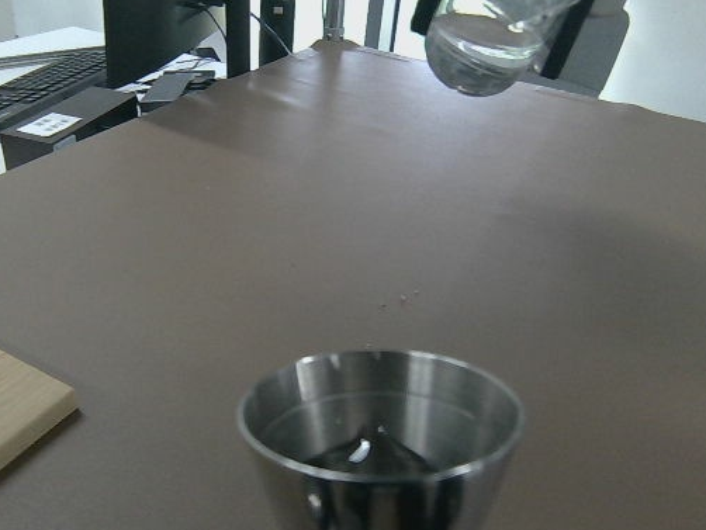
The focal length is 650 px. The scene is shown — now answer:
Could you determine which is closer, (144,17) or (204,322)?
(204,322)

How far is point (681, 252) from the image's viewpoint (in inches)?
27.78

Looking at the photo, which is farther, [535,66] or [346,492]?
[535,66]

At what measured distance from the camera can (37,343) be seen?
0.47 m

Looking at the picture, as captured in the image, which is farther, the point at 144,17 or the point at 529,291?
the point at 144,17

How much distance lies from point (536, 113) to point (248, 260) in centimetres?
64.5

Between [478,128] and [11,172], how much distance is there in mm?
621

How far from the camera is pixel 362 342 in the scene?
0.51 meters

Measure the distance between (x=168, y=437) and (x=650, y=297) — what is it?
455 mm

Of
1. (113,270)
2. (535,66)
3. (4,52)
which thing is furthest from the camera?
(4,52)

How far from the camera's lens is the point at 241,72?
1071mm

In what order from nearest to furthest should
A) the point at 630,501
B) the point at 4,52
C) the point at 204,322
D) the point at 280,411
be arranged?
the point at 280,411 → the point at 630,501 → the point at 204,322 → the point at 4,52

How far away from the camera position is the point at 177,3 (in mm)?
970

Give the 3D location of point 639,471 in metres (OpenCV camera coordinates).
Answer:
(0.187, 0.135, 0.434)

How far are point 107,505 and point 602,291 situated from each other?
46.4 cm

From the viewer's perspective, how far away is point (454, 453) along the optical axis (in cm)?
13.6

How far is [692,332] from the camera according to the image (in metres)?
0.58

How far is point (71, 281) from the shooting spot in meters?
0.53

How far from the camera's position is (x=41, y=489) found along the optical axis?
364mm

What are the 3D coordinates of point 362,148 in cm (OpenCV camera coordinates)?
(1.2, -15.1, 85.0)

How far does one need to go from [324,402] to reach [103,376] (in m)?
0.36

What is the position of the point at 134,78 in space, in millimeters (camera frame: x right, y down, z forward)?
(-299, -256, 886)

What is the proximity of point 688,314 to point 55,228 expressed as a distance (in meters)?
0.59
